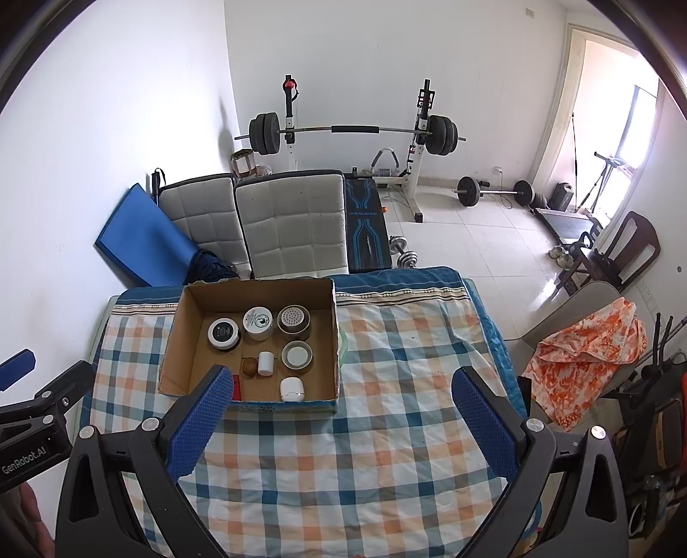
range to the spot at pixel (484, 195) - 7.6 feet
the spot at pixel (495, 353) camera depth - 1.7 feet
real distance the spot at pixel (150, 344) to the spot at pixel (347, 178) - 6.1 feet
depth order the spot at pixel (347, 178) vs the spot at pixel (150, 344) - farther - The spot at pixel (347, 178)
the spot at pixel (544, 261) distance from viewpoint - 5.8 feet
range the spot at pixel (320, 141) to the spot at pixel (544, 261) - 7.1 feet
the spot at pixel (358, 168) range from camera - 7.0 feet
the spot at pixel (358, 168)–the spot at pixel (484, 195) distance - 4.5 feet
